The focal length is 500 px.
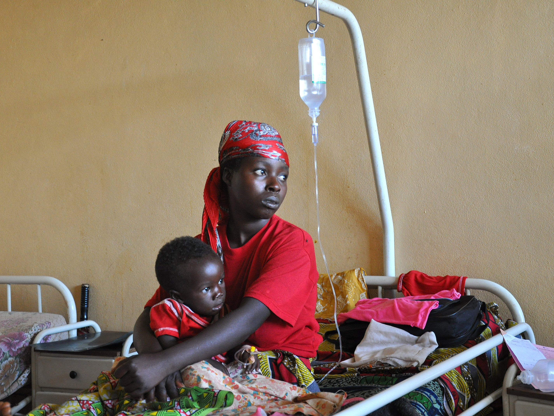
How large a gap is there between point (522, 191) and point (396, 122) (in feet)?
2.02

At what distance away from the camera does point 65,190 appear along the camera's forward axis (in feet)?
10.4

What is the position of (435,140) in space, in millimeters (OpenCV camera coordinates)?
(695, -295, 2163)

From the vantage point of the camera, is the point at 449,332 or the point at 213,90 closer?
the point at 449,332

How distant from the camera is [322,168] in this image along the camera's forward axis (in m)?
2.44

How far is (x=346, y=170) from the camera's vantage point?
2.37m

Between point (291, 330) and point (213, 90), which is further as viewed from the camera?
point (213, 90)

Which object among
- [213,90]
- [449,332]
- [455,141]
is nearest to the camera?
[449,332]

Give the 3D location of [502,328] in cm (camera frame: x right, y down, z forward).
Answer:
(86, 46, 187)

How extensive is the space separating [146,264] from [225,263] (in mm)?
1655

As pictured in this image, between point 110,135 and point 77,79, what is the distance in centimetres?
47

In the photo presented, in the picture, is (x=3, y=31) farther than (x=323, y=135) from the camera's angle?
Yes

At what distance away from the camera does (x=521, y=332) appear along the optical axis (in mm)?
1804

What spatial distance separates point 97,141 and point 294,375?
7.78 ft

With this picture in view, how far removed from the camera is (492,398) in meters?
1.50

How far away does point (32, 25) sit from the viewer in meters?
3.35

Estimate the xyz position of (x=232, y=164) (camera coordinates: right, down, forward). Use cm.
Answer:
(-12, -12, 140)

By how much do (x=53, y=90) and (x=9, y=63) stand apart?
1.52 feet

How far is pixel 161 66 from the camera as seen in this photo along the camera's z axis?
9.48ft

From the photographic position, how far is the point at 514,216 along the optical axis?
2.00 metres

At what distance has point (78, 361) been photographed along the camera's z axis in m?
2.30

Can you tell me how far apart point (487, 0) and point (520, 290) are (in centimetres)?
120

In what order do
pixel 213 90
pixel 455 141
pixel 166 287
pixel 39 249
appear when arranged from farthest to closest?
pixel 39 249 → pixel 213 90 → pixel 455 141 → pixel 166 287
